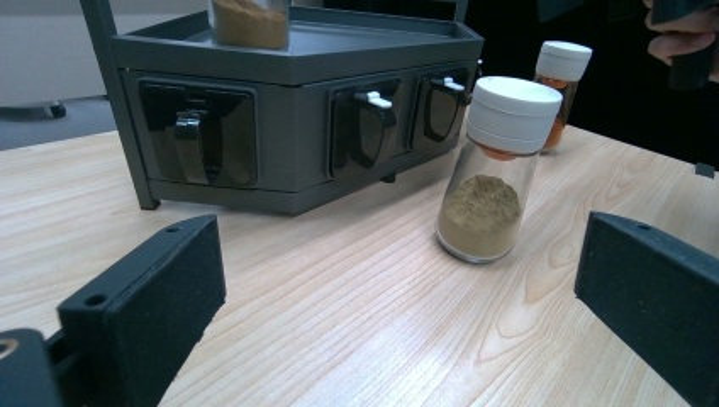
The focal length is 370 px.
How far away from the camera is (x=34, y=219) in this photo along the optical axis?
0.337 meters

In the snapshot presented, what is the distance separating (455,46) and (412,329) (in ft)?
1.096

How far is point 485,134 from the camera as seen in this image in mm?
280

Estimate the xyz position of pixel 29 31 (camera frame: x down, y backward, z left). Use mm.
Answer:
(-591, -1255, 1131)

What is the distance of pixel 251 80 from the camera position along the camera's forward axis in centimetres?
30.1

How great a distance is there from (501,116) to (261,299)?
0.732 ft

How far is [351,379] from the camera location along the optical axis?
22.7 centimetres

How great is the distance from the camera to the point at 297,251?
1.079ft

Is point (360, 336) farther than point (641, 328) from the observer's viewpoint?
Yes

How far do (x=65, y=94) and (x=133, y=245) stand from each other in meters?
1.487

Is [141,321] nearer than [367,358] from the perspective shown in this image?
Yes

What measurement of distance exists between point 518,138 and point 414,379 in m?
0.184

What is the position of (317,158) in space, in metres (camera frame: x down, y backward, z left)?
(-0.044, -0.358, 0.041)

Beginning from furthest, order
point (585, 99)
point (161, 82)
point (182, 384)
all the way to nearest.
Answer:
point (585, 99) > point (161, 82) > point (182, 384)

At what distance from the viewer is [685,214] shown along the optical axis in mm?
439

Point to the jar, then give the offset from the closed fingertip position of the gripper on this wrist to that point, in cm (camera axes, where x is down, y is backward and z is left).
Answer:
[492,185], offset (-2.2, -18.3, -9.7)

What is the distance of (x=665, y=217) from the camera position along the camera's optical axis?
43.1 cm

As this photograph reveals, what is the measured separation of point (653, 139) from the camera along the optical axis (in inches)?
27.82
